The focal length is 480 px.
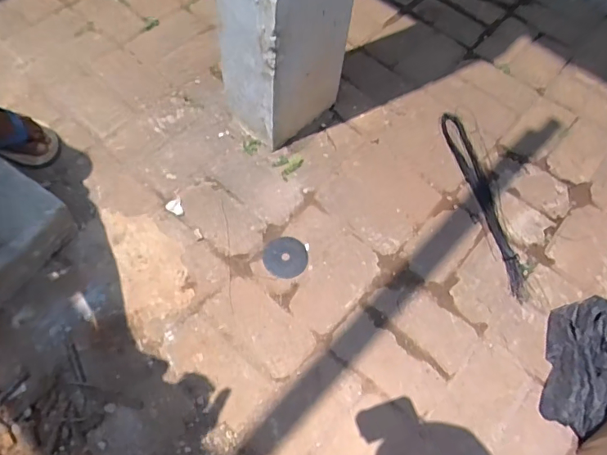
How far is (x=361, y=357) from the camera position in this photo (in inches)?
34.38

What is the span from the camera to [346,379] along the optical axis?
0.852 metres

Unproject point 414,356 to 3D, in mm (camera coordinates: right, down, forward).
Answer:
(202, 235, 873)

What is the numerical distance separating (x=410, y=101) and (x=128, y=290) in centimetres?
80.4

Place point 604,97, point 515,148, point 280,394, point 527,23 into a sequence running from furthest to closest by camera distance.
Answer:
1. point 527,23
2. point 604,97
3. point 515,148
4. point 280,394

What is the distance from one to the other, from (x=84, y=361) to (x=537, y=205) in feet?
3.221

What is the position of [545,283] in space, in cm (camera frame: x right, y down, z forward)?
(48.9, 11.3, 96.8)

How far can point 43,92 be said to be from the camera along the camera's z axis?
1137 millimetres

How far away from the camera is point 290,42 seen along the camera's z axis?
2.798ft

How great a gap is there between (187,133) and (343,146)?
1.179 ft

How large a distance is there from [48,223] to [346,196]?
0.587 metres

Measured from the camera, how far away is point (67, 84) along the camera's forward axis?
1.156 meters

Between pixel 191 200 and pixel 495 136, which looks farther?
pixel 495 136

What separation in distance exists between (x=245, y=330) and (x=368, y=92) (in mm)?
686

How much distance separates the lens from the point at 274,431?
2.623ft

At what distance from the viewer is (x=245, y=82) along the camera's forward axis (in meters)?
0.964

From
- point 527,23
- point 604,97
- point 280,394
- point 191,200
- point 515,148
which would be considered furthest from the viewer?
point 527,23

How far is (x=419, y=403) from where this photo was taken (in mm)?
843

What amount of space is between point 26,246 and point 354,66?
87.3 centimetres

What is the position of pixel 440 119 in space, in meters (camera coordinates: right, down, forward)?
(0.337, -0.265, 1.178)

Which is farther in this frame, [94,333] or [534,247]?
[534,247]

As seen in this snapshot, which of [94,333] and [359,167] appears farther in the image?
[359,167]

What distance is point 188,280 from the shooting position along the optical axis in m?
0.920
